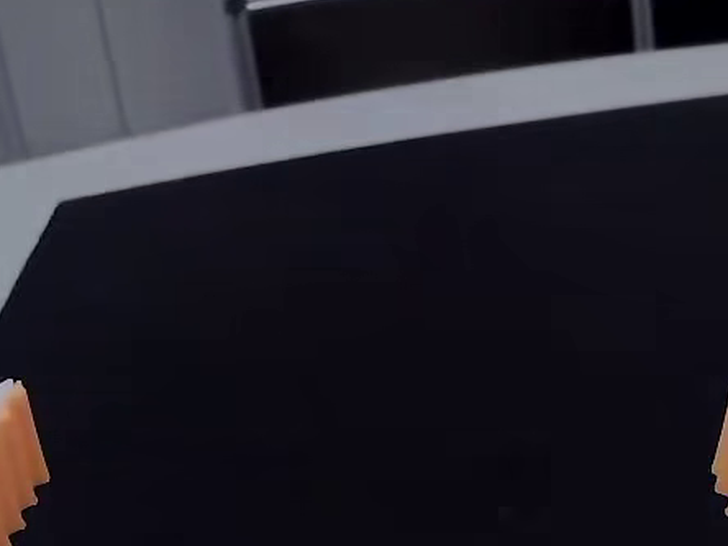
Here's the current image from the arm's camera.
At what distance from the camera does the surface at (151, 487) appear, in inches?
I'd estimate 17.4 in.
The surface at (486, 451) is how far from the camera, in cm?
Roughly 43.3 cm.
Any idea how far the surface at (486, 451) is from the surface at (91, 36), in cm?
I get 340.2 cm.
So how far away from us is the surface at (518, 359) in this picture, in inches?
Approximately 19.8 in.
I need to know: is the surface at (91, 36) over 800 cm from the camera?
nope
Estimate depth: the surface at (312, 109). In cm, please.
Somewhere near 109.1 cm.
